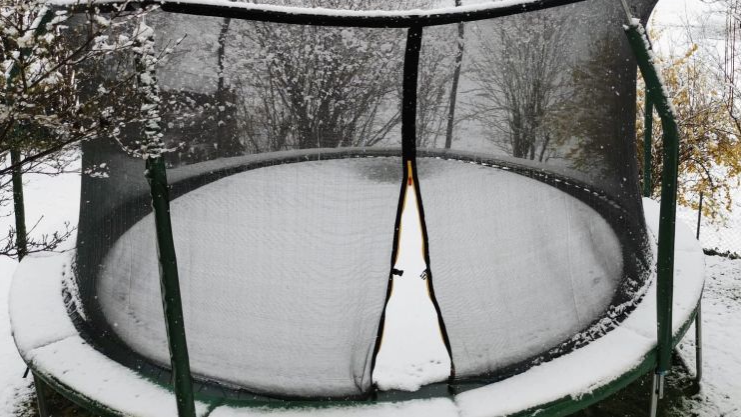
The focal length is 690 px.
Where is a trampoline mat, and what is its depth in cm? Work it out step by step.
Location: (337, 269)
Opposite edges: (97, 285), (620, 253)
Span in the image = √((620 − 97)² + (285 − 253)²) = 524 px
Physical span ≈ 307.9 cm
Distance = focal length × physical span / span in the image = 690 × 307.9 / 524 = 405.4 cm
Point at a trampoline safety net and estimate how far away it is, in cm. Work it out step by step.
Location: (344, 169)
Opposite edges: (84, 194), (633, 149)
Span in the image = √((633 − 84)² + (194 − 149)²) = 551 px
Physical span ≈ 324.5 cm
Distance = focal length × physical span / span in the image = 690 × 324.5 / 551 = 406.4 cm
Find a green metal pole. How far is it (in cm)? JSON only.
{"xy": [667, 185], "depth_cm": 418.2}
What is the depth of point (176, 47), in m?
3.800
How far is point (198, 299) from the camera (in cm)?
404.0
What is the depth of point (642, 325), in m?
4.715
